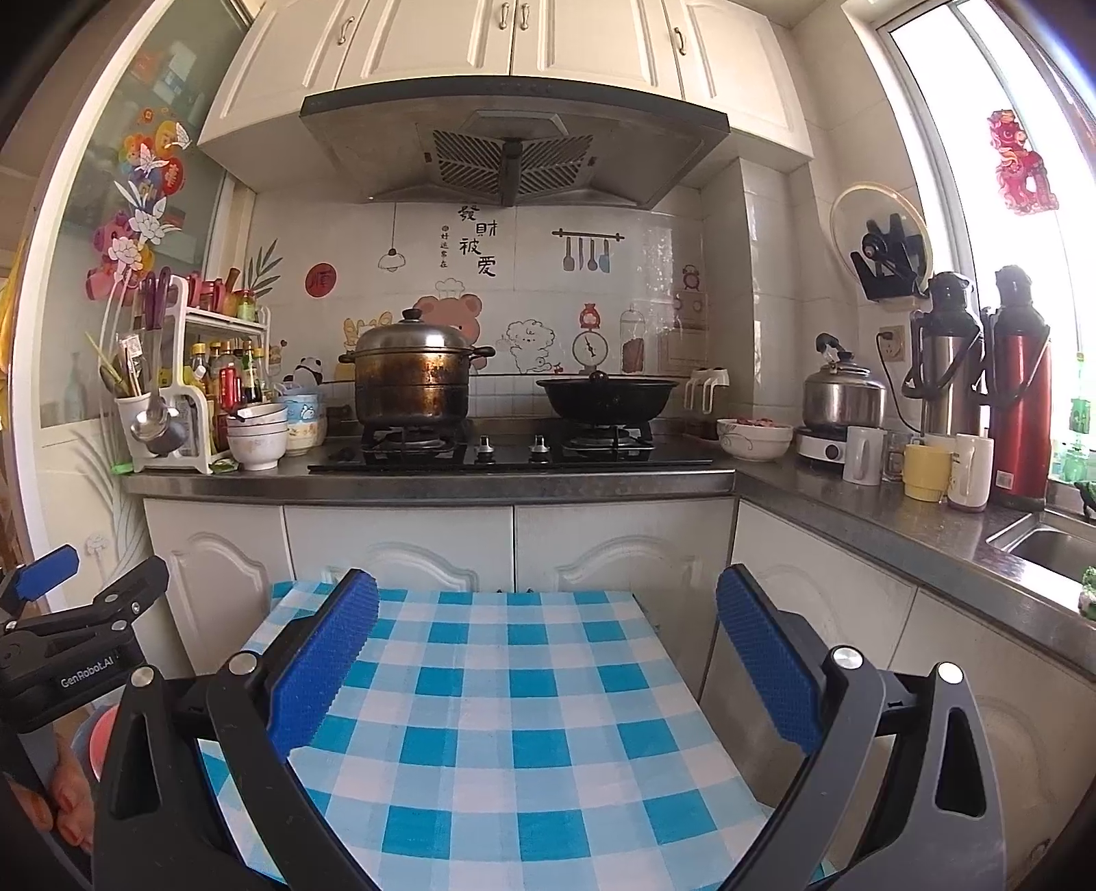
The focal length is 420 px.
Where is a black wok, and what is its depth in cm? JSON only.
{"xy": [606, 397], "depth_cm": 82.1}
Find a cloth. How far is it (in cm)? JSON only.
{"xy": [520, 719], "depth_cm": 39.2}
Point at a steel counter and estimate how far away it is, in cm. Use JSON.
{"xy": [425, 483], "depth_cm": 62.6}
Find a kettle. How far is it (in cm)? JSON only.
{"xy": [842, 394], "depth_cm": 68.6}
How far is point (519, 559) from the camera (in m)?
0.694
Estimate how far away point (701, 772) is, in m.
0.305
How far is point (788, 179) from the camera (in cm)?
89.4
